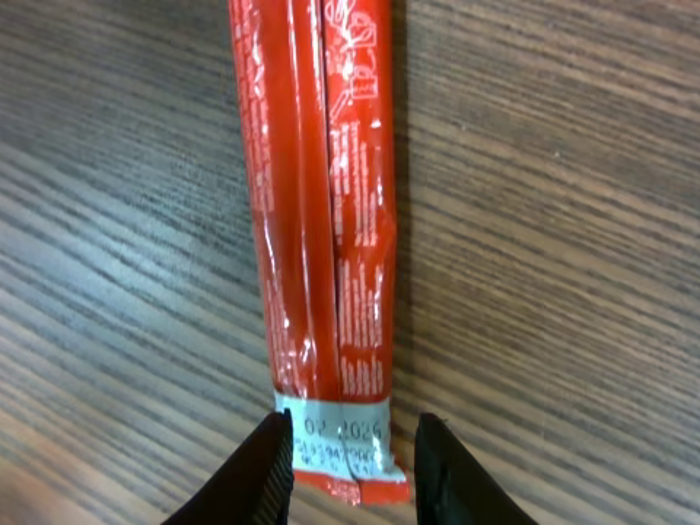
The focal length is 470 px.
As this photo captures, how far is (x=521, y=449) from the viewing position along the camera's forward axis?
105 mm

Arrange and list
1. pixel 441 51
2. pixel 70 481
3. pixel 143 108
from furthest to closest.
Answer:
1. pixel 70 481
2. pixel 143 108
3. pixel 441 51

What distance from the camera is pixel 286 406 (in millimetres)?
101

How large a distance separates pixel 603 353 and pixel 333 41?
0.256 feet

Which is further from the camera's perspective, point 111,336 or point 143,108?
point 111,336

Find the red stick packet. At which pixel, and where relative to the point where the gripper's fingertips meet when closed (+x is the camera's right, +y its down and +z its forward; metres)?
(321,190), offset (-0.006, -0.048, -0.008)

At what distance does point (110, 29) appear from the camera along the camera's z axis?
105 millimetres

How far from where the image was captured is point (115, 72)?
0.352ft

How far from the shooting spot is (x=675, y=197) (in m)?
0.081

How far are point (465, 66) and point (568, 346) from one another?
5.8 centimetres

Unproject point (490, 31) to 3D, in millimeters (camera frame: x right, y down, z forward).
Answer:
(25, -40, 82)

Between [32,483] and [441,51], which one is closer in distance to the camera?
[441,51]

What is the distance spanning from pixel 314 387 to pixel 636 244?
6.7cm

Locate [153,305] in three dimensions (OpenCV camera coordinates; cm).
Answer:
(-5.2, 1.1, 12.5)

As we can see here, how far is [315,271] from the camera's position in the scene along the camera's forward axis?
92mm

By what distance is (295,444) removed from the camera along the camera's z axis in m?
0.102

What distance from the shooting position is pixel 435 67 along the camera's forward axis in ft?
0.285
